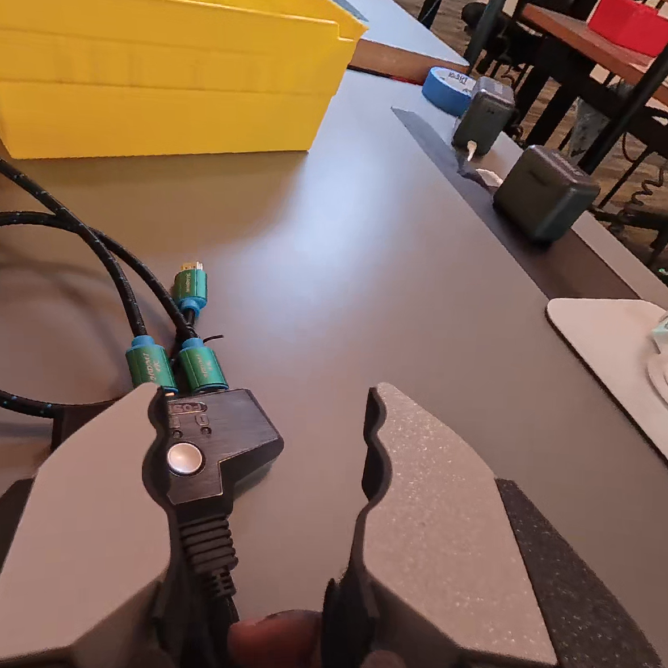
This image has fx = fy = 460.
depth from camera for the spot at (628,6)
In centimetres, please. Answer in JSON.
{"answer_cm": 197.2}
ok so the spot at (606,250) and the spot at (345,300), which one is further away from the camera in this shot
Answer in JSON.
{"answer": "spot at (606,250)"}
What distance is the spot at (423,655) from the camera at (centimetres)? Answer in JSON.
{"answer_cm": 6.0}
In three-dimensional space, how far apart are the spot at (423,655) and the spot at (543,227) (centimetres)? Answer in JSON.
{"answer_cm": 49.7}
